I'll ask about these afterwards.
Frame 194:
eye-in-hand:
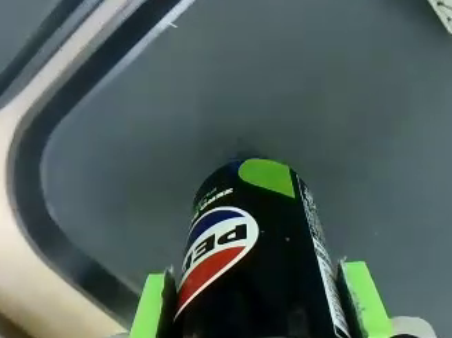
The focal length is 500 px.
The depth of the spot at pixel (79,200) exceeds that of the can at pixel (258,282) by one hundred eighteen millimetres.
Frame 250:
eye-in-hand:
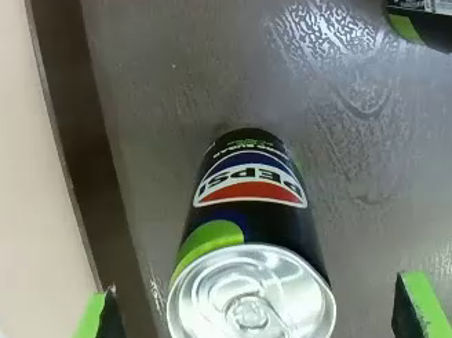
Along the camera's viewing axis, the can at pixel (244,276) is one hundred forty-three millimetres out.
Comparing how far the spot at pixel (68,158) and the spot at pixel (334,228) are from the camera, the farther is the spot at pixel (334,228).
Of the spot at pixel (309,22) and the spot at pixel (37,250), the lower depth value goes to the spot at pixel (309,22).
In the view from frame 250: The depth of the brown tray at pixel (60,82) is two hundred twenty-six millimetres.
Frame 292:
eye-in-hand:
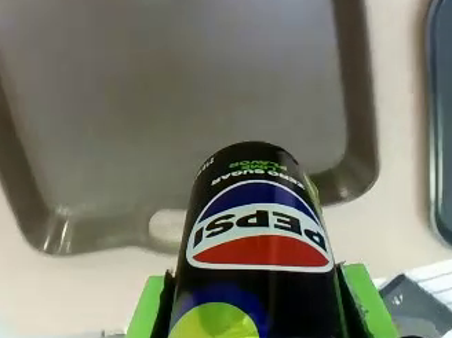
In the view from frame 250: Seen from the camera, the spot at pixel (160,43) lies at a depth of two hundred thirty-four millimetres.
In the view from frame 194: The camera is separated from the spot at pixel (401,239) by two hundred forty-two millimetres.
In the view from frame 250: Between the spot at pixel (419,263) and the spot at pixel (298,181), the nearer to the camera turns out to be the spot at pixel (298,181).
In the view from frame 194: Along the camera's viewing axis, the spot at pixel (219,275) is one hundred nineteen millimetres out.
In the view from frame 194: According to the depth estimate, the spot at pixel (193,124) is two hundred seventeen millimetres from the camera.
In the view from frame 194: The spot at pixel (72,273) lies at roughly two hundred forty millimetres from the camera.
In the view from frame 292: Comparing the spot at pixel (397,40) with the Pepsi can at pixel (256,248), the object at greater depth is the spot at pixel (397,40).
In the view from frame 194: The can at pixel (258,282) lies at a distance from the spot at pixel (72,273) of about one hundred fifty-five millimetres.
